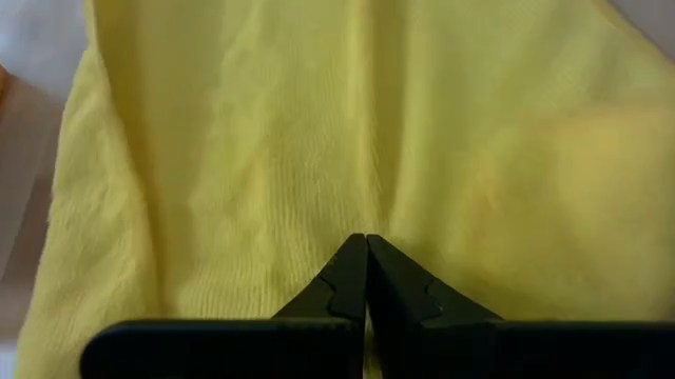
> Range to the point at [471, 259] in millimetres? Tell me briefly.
Maybe 108 mm.
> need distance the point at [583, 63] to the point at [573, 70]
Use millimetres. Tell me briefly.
Around 4 mm, point to point.
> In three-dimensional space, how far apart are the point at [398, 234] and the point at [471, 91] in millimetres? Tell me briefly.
63 mm
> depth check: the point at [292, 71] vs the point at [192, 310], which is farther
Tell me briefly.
Farther: the point at [292, 71]
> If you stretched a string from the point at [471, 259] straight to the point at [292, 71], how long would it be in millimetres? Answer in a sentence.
They're about 102 mm apart.
